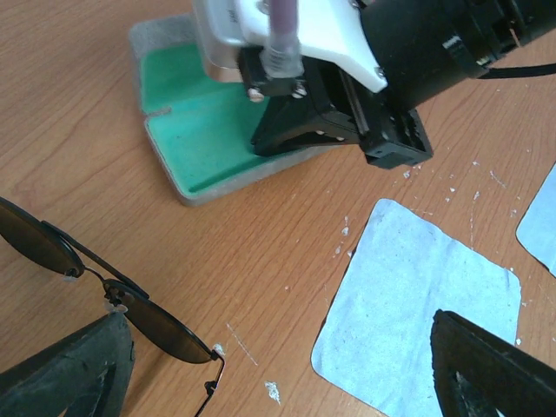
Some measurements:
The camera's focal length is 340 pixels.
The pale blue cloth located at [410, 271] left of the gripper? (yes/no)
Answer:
no
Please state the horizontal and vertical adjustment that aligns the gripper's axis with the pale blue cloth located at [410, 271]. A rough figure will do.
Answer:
Shift 4 in right and 3 in down.
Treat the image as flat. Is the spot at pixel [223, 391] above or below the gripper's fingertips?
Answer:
The spot at pixel [223, 391] appears below the gripper's fingertips in the image.
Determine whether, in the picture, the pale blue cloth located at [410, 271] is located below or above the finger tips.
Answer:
The pale blue cloth located at [410, 271] appears above the finger tips in the picture.
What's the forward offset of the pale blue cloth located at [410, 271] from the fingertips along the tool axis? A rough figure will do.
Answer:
5 in or so.
